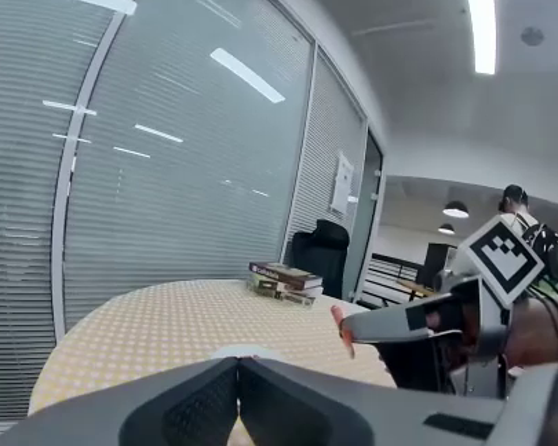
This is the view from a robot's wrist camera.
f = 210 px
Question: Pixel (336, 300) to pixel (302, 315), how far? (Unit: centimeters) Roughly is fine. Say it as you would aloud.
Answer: Thirty-two centimetres

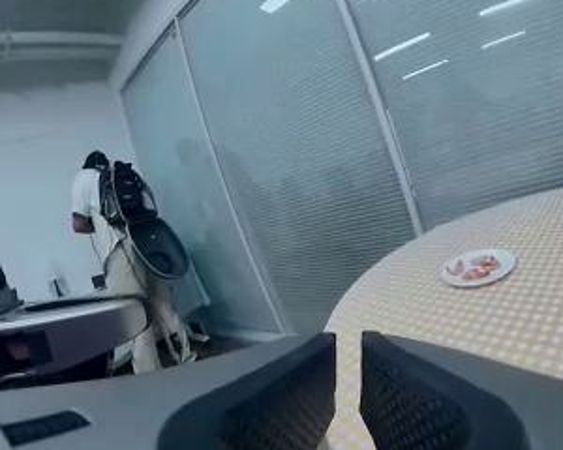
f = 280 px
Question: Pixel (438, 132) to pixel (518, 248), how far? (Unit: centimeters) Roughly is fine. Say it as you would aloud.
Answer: Sixty-one centimetres

